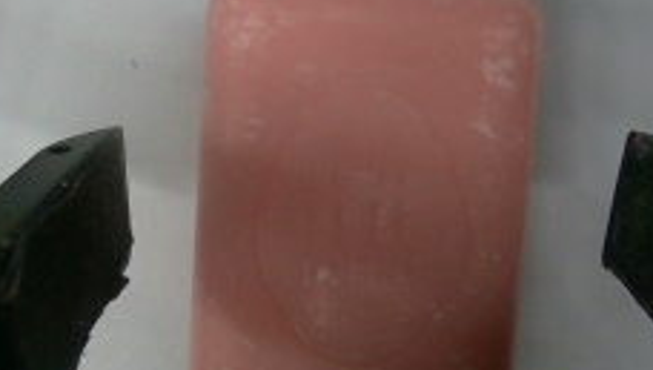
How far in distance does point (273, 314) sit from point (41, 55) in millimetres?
71

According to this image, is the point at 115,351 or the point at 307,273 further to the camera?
the point at 115,351

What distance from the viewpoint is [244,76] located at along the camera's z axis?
0.319ft

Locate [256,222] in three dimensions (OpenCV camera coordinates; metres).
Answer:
(-0.011, 0.006, 0.099)

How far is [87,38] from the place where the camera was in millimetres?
122

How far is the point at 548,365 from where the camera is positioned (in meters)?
0.132

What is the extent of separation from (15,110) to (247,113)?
58mm

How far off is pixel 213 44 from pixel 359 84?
25 millimetres

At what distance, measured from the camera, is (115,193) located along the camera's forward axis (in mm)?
90

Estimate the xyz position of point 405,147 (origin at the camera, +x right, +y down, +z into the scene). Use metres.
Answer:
(0.012, -0.006, 0.097)

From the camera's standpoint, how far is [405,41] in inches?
3.77

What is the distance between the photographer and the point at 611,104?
12.4 centimetres

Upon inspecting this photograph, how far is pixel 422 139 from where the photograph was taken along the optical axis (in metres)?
0.097

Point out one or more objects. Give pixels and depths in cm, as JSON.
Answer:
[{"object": "pink rectangular soap bar", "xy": [365, 210], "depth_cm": 9.8}]

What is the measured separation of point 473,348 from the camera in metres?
0.102

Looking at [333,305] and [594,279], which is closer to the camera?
[333,305]

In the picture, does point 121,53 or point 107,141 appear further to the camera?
point 121,53

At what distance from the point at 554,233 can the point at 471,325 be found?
38 millimetres
